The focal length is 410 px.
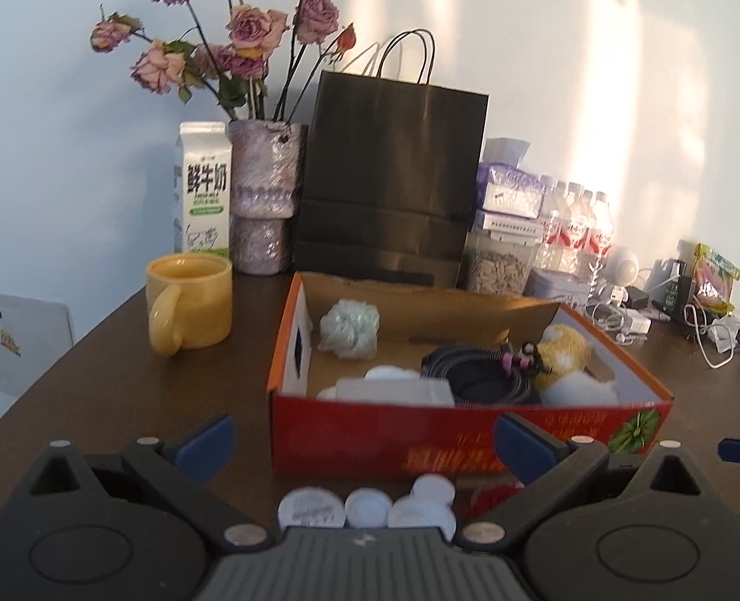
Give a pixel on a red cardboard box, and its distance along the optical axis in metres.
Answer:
(423,443), 0.247 metres

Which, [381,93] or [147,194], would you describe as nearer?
[381,93]

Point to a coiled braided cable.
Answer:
(477, 375)

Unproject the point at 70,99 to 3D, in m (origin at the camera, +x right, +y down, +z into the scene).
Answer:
(-0.611, -0.422, 0.589)

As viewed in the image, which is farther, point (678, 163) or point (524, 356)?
point (678, 163)

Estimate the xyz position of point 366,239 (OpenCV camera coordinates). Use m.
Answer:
(-0.005, -0.092, 0.610)

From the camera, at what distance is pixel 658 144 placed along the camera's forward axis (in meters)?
0.655

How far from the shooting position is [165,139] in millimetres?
641

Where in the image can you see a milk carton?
(204,193)

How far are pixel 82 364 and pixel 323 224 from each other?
15.41 inches

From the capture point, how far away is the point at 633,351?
0.543 meters

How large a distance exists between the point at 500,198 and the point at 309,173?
0.282 meters

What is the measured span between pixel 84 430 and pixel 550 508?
32.4 cm

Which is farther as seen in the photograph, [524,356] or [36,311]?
[36,311]

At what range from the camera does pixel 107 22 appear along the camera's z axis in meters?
0.390

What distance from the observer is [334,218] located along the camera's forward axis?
59.9 centimetres

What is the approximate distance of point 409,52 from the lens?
60.4cm

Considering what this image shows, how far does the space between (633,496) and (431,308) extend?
1.311ft

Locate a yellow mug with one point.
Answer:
(189,302)

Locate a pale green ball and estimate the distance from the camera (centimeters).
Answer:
(350, 329), 39.9 centimeters

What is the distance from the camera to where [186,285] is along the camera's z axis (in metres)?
0.361

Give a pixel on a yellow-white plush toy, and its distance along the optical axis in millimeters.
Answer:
(567, 356), 351 millimeters

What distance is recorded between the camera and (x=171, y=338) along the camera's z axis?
1.130ft
